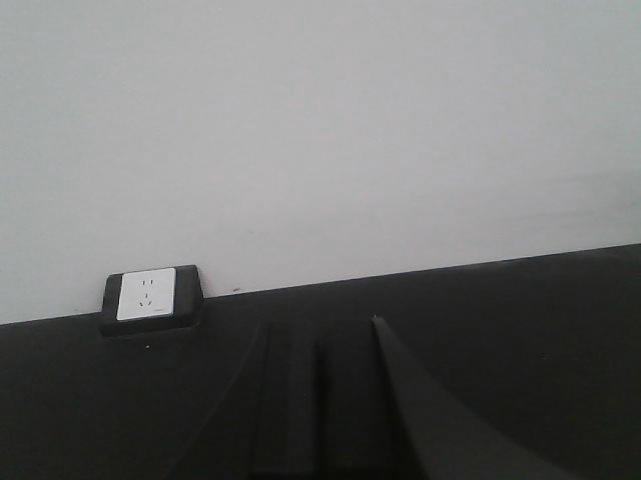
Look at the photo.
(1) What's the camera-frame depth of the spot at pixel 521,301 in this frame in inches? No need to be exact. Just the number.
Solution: 29
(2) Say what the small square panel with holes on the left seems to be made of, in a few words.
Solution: plastic
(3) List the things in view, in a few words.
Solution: power socket in black housing, dark surface, pale wall
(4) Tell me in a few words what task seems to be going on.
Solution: no clear task visible
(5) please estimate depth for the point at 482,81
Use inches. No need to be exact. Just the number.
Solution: 30
